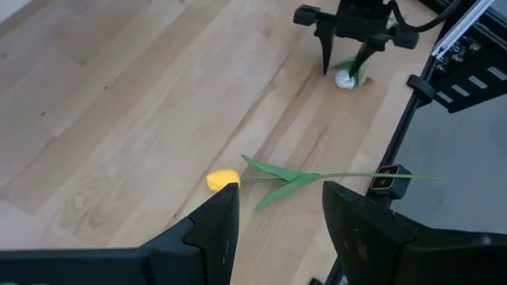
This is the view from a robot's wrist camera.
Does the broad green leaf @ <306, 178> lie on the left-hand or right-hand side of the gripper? Relative to my fingers, the broad green leaf @ <306, 178> is on my right.
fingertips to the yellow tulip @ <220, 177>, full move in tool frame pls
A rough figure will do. The hand-frame displacement from the fingertips to the yellow tulip @ <220, 177> is 6 cm left, 10 cm down and 21 cm forward.
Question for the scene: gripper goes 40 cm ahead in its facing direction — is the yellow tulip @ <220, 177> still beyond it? Nope.
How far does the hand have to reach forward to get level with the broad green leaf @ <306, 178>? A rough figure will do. To be level with the broad green leaf @ <306, 178>, the gripper must still advance 26 cm.
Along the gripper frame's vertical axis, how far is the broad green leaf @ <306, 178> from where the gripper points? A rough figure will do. The up/down offset of the broad green leaf @ <306, 178> from the tool axis, in the end effector's frame, is 13 cm down.
